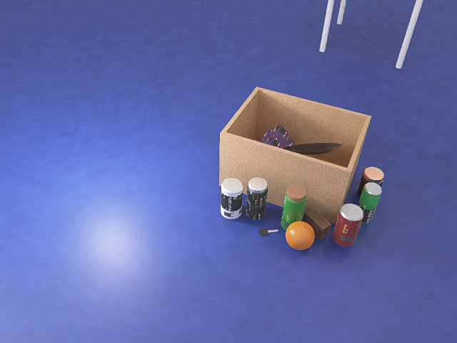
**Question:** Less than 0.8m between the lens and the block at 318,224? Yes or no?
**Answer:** No.

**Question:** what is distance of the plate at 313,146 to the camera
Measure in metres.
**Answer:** 1.47

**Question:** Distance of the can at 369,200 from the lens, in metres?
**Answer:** 1.27

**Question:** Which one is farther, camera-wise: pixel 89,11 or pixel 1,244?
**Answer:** pixel 89,11

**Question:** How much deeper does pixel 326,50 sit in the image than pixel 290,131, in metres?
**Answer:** 0.66

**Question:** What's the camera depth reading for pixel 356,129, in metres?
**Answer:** 1.43

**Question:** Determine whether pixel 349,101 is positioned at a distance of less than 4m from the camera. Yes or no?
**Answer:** Yes.

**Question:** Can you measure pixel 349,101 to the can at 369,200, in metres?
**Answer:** 0.71

